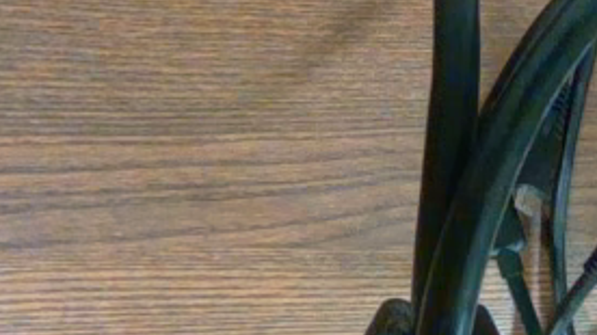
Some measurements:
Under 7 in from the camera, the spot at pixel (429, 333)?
yes

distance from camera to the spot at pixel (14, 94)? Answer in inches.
8.5 in.

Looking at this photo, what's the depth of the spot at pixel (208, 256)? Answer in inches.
8.9 in.

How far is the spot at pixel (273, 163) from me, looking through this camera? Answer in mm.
About 225 mm from the camera.

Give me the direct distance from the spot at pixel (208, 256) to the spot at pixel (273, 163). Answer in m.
Around 0.034 m.

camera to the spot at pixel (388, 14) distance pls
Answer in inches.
8.7 in, roughly.

